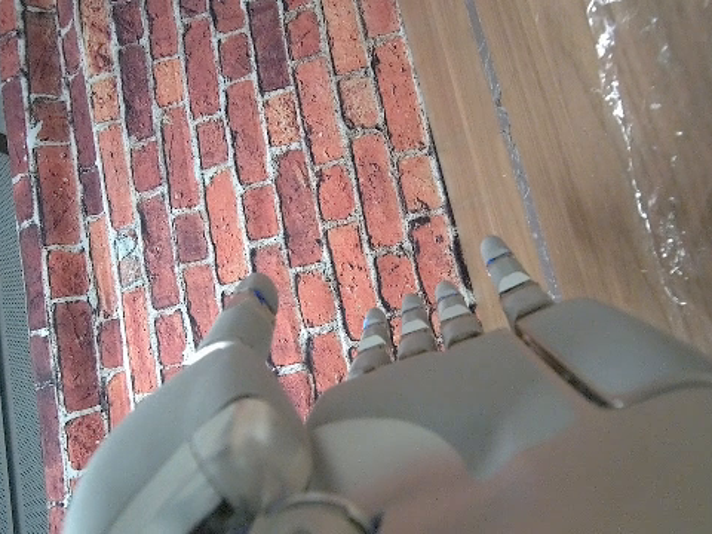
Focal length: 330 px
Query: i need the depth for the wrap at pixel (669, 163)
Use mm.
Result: ~126 millimeters
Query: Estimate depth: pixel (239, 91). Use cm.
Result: ~61.0 centimeters
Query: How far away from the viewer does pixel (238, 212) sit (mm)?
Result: ~587 millimeters
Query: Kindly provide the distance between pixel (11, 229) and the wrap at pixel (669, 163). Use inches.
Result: ~69.4 inches
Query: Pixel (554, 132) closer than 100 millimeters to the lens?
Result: nope
